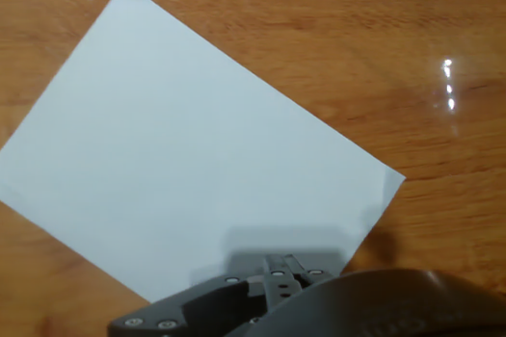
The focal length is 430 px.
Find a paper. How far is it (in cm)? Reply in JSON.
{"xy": [165, 163], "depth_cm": 37.4}
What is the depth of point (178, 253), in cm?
37.3
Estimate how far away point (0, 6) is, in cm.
37.1
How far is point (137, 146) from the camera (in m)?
0.373
